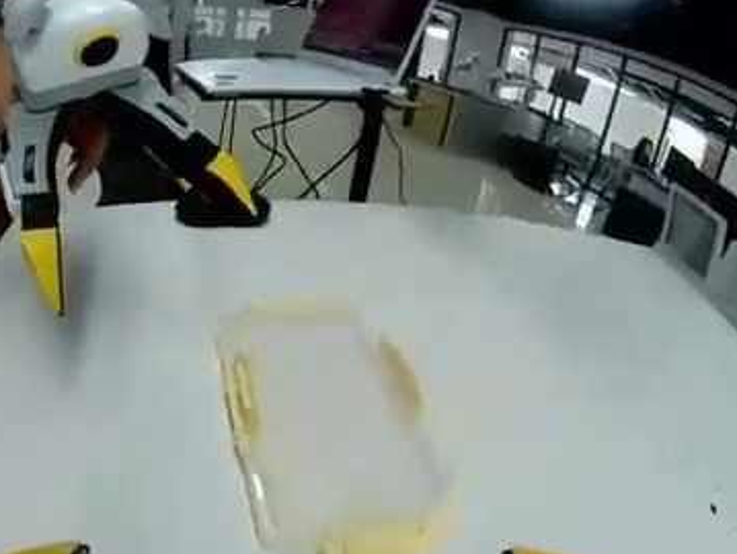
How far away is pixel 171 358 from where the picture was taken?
0.828ft

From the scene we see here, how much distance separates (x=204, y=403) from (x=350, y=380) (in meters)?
0.09

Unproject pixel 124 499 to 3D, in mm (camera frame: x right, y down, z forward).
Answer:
(-115, 106, 162)

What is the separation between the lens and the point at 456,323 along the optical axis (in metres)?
0.36

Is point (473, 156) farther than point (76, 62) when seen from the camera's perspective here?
Yes

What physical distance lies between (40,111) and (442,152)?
4.46 m

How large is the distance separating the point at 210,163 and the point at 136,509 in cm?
20.4

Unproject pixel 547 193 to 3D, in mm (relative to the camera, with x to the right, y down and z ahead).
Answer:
(1828, -878, 4089)

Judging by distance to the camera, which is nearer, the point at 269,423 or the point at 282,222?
the point at 269,423

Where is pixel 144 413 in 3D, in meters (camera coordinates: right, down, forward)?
(-0.125, 0.075, 0.210)

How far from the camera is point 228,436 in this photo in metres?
0.21

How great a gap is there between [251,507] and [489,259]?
0.40 metres

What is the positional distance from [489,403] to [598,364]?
0.16 metres

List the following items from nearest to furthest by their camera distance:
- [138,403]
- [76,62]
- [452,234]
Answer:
[76,62], [138,403], [452,234]

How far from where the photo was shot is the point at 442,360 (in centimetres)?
31.4

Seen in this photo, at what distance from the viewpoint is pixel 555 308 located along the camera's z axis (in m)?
0.44

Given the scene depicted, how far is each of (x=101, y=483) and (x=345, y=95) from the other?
48.7 cm

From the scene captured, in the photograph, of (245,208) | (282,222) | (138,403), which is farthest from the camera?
(282,222)

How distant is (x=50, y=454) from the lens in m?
0.17

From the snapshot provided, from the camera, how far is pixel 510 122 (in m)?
4.39

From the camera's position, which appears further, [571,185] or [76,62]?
[571,185]

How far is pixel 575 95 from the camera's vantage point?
3.93 m

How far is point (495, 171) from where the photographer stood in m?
4.24
